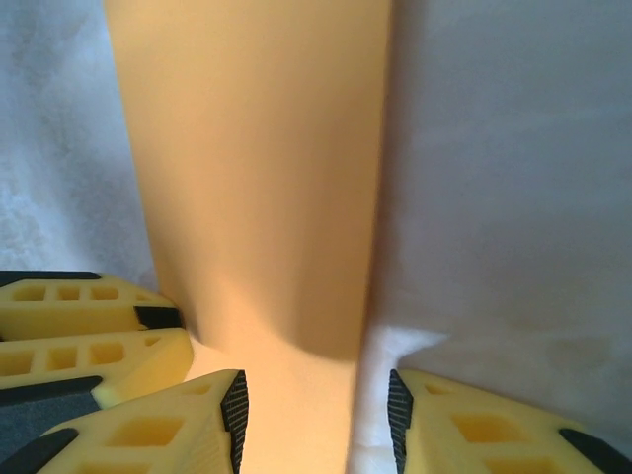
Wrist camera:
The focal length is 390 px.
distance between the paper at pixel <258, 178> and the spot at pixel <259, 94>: 0.02 metres
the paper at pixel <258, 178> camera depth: 0.10 metres
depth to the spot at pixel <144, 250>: 0.15 metres
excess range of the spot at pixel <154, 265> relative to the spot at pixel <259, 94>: 0.06 metres
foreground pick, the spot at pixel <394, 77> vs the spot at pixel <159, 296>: the spot at pixel <394, 77>
